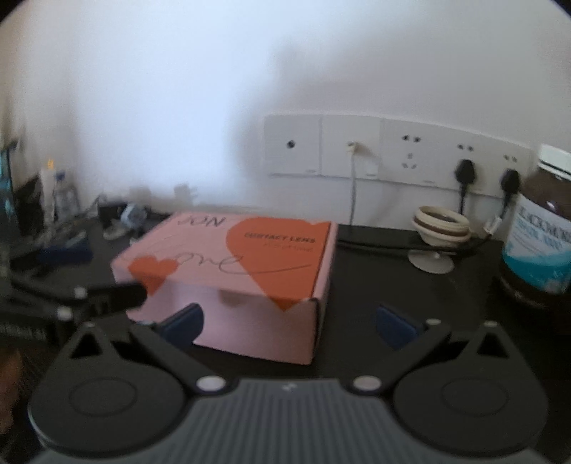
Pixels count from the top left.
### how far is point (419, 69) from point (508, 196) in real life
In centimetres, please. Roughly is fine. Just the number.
23

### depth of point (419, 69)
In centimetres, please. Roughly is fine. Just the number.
27

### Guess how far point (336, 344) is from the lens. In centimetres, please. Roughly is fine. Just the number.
19

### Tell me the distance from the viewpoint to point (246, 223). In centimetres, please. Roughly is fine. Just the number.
25

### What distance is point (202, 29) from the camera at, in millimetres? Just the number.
314

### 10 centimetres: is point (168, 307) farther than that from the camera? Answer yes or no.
yes

